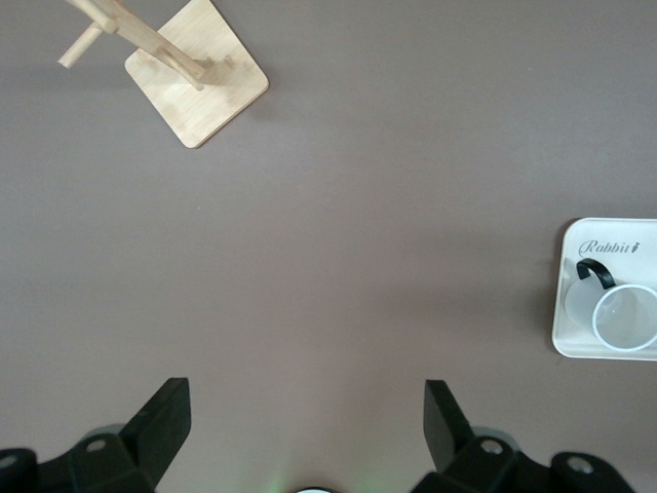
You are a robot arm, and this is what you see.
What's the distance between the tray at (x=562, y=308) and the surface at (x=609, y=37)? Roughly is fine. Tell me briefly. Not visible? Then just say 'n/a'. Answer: roughly 396 mm
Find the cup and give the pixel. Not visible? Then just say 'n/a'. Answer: (x=626, y=314)
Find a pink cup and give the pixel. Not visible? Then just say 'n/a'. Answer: n/a
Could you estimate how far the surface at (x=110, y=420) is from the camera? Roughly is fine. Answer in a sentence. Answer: The camera is 699 mm from the surface at (x=110, y=420).
